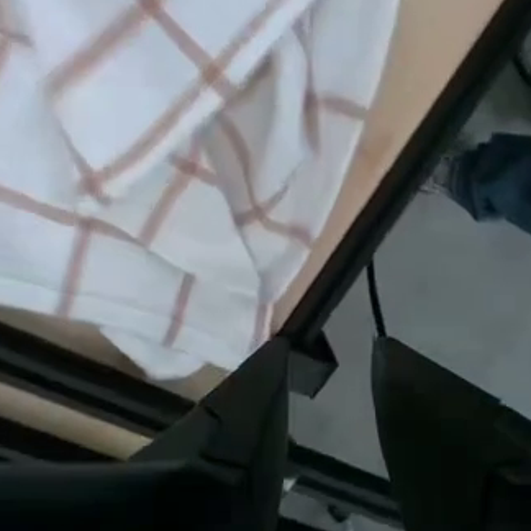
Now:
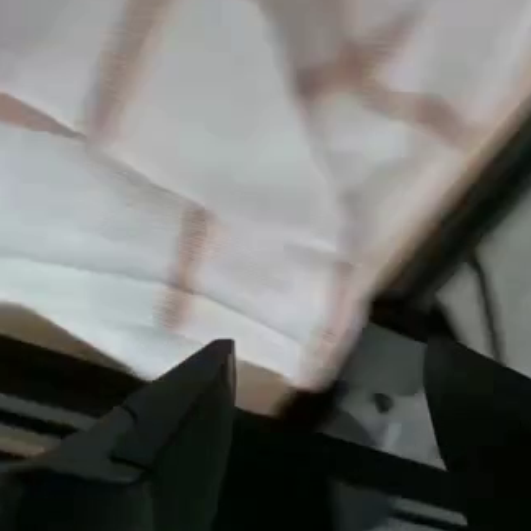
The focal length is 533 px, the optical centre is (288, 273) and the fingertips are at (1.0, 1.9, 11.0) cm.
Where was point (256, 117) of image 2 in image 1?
[217, 233]
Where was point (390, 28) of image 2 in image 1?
[274, 197]
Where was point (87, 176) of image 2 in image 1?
[140, 260]
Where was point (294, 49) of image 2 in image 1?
[234, 205]
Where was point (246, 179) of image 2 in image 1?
[212, 262]
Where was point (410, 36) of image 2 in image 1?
[283, 200]
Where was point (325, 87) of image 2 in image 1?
[247, 221]
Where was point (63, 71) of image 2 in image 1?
[135, 213]
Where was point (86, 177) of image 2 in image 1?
[139, 260]
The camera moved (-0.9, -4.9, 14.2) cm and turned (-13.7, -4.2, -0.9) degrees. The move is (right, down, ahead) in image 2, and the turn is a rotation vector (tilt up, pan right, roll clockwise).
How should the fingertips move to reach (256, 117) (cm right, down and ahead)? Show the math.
In image 1: (217, 233)
Lens distortion: small, but there's too little parallax to triangulate reliably
Depth by eye ≈ 12.4 cm
Right of the camera = (x - centre x) × depth / focal length = (256 - 288) × 12.4 / 533 = -0.7 cm
Down from the camera = (y - centre y) × depth / focal length = (117 - 273) × 12.4 / 533 = -3.6 cm
Offset = (right, down, depth) - fingertips = (-0.7, -3.6, 12.4) - (1.0, 1.9, 11.0) = (-1.7, -5.5, 1.4) cm
Between the fingers? no
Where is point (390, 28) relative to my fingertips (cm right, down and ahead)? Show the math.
In image 1: (274, 197)
Lens distortion: small
Corrected for the turn = (274, 197) rotated by (13.7, 4.2, 0.9) degrees = (316, 60)
Parallax in x = 316 - 390 = -74 px
Pixels from centre = 316 - 288 = 28 px
Depth = (focal length × move right - pixels from centre × move ahead) / parallax = (533 × (-0.9) - 28 × 14.2) / (-74) = (-479.7 - 397.6) / (-74) = -877.3 / (-74) = 11.9 cm
Right of the camera = (x - centre x) × depth / focal length = (390 - 288) × 11.9 / 533 = 2.3 cm
Down from the camera = (y - centre y) × depth / focal length = (28 - 273) × 11.9 / 533 = -5.5 cm
Offset = (right, down, depth) - fingertips = (2.3, -5.5, 11.9) - (1.0, 1.9, 11.0) = (1.3, -7.4, 0.9) cm
Between the fingers? no
